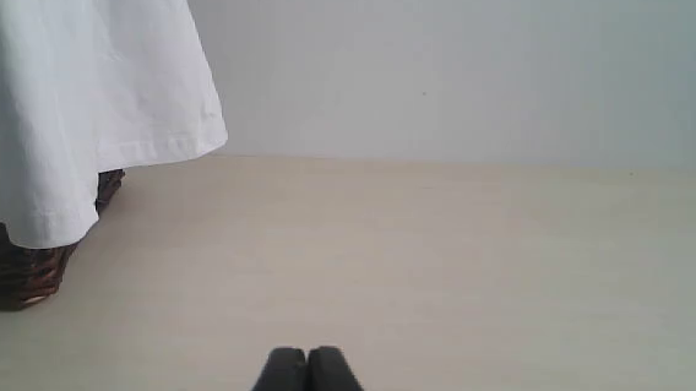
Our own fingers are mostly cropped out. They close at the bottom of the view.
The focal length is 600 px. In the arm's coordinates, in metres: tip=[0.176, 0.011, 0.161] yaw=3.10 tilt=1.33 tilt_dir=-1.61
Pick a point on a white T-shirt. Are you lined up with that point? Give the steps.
White T-shirt: at (49, 90)
Spot straight below the gripper: below the picture
Offset right in the picture ≈ -0.136 m
Offset up in the picture ≈ 0.232 m
Picture right, in the arm's axes = (cos(yaw), sin(yaw)) = (cos(3.10), sin(3.10)) = (-0.999, 0.042)
Picture up, in the arm's axes = (-sin(yaw), cos(yaw)) = (-0.042, -0.999)
Move = offset right × picture right + offset up × picture up = -0.136 × (-0.999, 0.042) + 0.232 × (-0.042, -0.999) = (0.126, -0.237) m
Goal = tip + move = (0.176, 0.011) + (0.126, -0.237) = (0.302, -0.226) m
Length of the move = √(0.126² + (-0.237)²) = 0.268 m
Lined up (within 0.02 m)? 0.268 ≥ 0.02, so no
